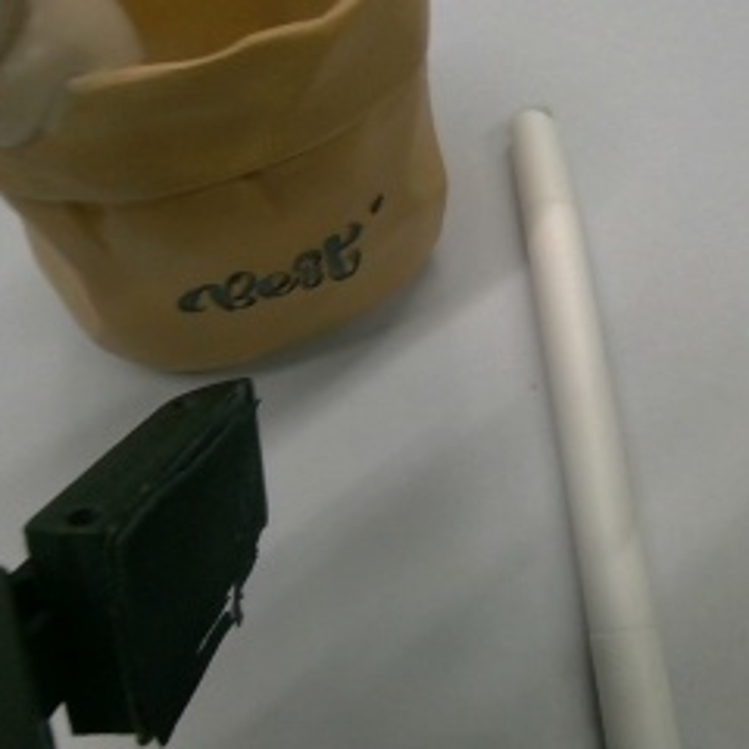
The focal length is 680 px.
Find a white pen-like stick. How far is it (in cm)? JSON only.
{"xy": [638, 706], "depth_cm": 12.4}
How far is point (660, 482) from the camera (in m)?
0.141
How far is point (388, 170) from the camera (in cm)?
11.4
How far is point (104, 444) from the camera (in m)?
0.142
